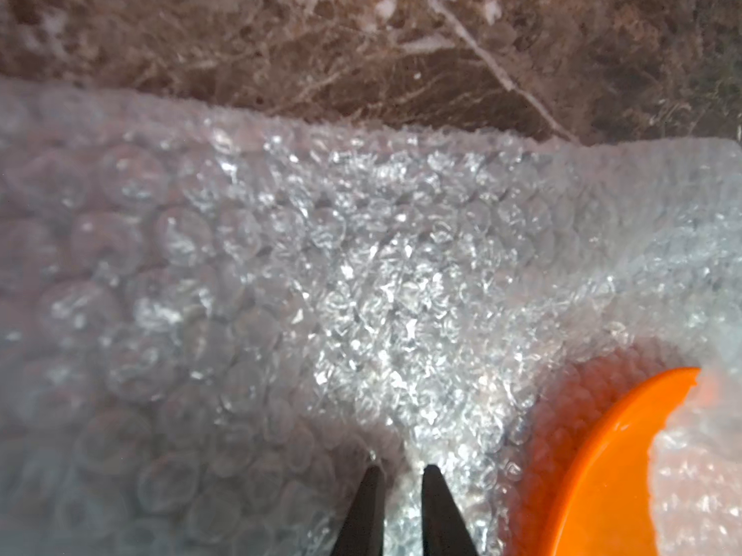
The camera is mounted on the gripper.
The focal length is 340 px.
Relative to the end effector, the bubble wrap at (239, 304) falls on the left.
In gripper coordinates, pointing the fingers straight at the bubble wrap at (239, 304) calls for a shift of 42mm left and 45mm up.
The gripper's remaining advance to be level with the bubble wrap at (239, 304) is 16mm.
